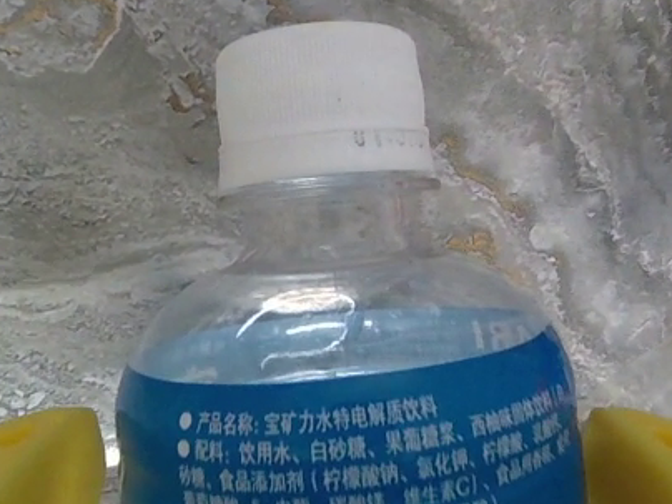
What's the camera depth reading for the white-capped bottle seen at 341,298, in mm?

75

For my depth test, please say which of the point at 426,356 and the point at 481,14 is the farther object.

point at 481,14

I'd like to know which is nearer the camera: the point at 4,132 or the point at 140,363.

point at 140,363

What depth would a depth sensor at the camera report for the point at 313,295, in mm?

75

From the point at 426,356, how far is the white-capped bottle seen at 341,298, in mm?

12

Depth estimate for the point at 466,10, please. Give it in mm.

115

